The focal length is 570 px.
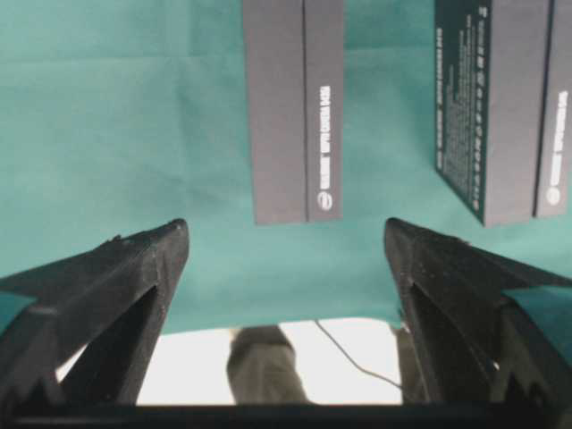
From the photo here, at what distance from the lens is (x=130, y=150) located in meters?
0.404

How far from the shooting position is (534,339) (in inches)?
3.53

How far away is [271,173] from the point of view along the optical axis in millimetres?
328

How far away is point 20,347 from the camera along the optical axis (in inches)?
3.51

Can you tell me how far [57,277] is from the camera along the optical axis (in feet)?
0.363

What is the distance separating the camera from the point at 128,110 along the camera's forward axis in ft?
1.282

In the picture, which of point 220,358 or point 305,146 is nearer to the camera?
point 305,146

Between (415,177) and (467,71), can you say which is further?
(415,177)

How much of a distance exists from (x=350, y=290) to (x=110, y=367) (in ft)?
1.206

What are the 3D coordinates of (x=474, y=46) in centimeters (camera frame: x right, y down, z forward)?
(11.5, -9.6, 33.1)

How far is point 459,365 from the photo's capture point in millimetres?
129

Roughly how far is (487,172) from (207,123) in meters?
0.189

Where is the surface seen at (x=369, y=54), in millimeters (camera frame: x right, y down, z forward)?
(64, -107, 394)

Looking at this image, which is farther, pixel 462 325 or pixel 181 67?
pixel 181 67

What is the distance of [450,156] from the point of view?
15.85 inches

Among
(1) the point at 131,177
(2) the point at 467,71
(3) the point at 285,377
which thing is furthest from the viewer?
(3) the point at 285,377

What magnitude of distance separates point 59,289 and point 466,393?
0.287 feet

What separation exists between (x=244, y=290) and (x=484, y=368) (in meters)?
0.352

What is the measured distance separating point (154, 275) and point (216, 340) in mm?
1200

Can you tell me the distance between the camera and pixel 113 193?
0.418m

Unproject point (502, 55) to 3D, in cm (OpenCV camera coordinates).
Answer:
(12.5, -8.5, 31.3)

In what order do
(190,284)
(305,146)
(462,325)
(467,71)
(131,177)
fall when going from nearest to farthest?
(462,325) < (305,146) < (467,71) < (131,177) < (190,284)

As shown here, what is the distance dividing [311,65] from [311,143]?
0.044 metres
